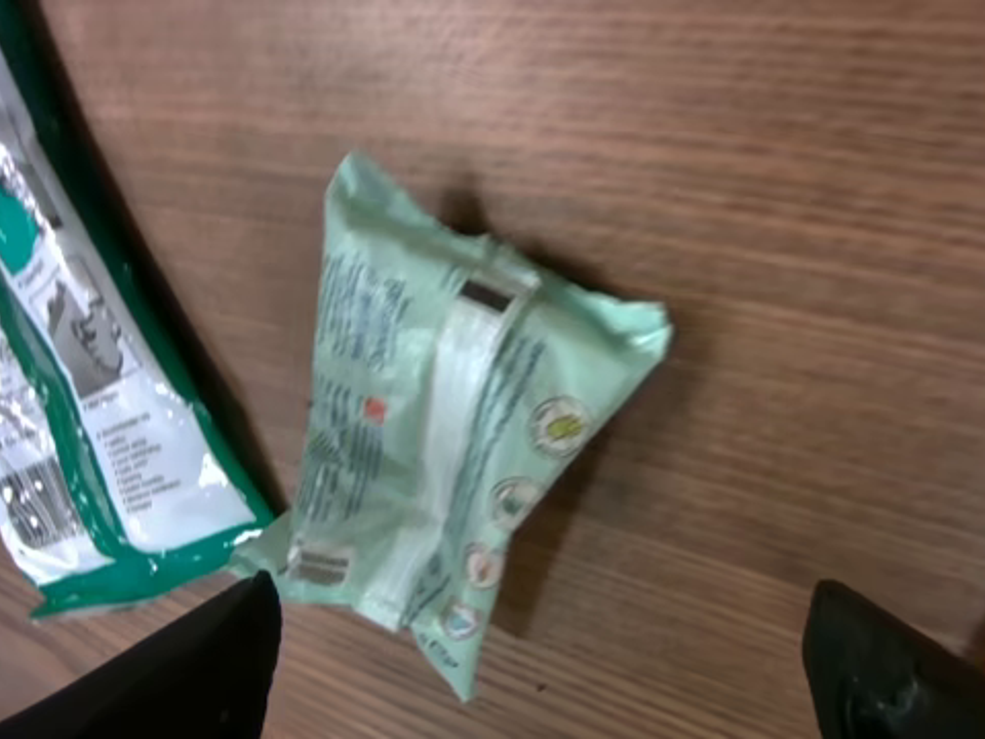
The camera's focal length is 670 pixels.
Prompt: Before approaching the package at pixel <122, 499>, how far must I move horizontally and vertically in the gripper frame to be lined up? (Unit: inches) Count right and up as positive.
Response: (-6, -3)

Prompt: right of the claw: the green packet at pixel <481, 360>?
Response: No

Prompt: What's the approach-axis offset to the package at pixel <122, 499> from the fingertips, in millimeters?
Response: 123

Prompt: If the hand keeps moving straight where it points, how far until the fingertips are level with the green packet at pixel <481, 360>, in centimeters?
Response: 5

